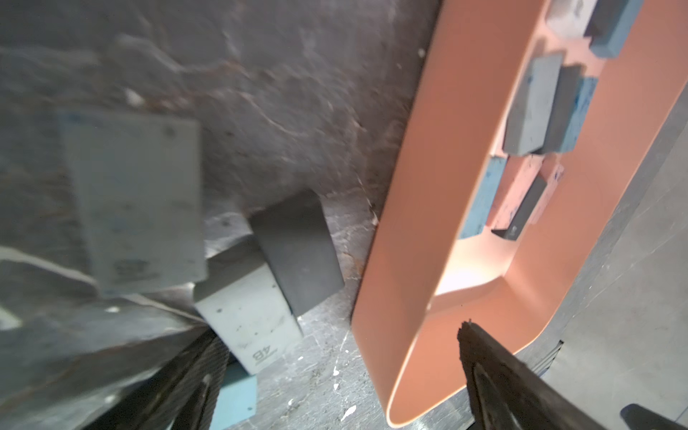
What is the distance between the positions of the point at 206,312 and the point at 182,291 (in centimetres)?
1.2

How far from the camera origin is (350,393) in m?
0.160

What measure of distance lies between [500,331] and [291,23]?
0.732ft

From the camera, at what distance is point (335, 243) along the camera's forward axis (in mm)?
106

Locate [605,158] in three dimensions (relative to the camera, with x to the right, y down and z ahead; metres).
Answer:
(0.185, -0.031, 0.169)

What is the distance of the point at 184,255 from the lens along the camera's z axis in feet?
0.221

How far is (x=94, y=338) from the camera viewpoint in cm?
7.2

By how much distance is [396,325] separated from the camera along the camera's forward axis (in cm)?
9.4

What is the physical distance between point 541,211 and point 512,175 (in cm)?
7.4

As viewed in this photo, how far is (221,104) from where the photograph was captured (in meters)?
0.067

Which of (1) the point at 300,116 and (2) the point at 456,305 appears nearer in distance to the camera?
(1) the point at 300,116

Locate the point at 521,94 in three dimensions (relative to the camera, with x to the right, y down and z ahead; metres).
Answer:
(0.086, -0.051, 0.116)

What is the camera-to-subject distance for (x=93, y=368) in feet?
0.246

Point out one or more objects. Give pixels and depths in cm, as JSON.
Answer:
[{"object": "white eraser", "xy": [256, 319], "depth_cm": 8.6}, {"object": "dark eraser", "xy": [298, 249], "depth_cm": 8.6}]

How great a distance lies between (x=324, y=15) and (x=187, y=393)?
11.7 cm

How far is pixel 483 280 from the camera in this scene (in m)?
0.197

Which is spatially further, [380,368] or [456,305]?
[456,305]

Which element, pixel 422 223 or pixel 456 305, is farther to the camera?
pixel 456 305
